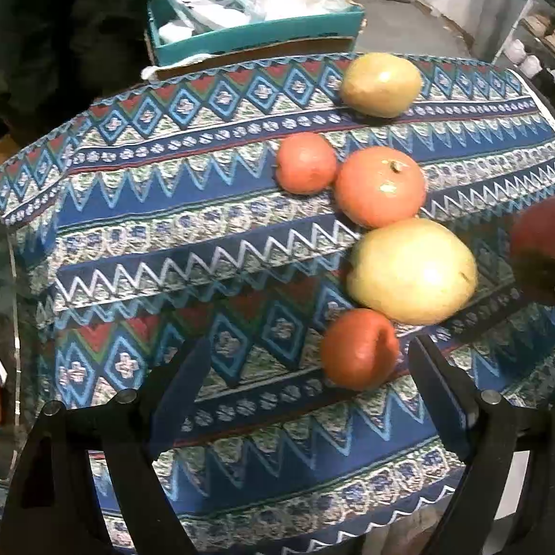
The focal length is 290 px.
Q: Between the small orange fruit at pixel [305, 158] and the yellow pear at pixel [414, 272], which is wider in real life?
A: yellow pear
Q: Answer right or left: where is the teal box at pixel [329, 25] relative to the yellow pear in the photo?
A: left
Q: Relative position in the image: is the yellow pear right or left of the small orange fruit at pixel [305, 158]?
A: right
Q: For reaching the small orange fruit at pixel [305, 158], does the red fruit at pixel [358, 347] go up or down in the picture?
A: up
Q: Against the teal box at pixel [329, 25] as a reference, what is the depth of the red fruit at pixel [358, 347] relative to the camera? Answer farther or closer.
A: closer
